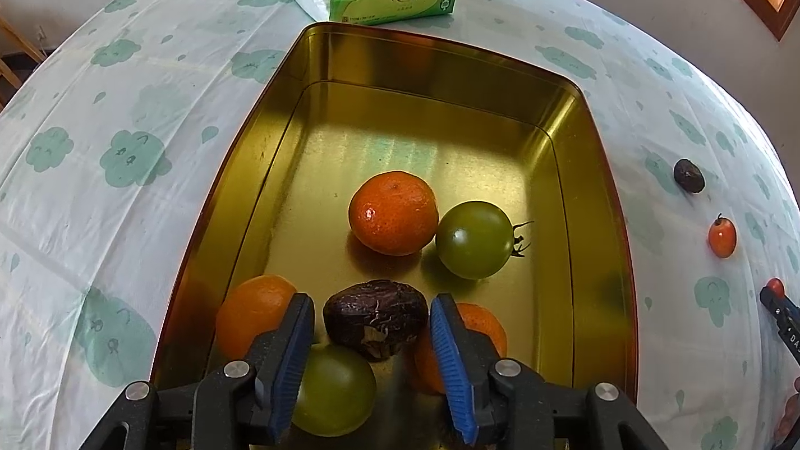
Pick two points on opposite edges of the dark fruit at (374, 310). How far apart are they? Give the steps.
True size ≈ 3.1 cm
Edges: (367, 281), (387, 358)
Apparent size = √((387 - 367)² + (358 - 281)²) = 80 px
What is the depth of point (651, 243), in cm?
18.8
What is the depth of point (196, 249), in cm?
11.2
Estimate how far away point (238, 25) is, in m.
0.265
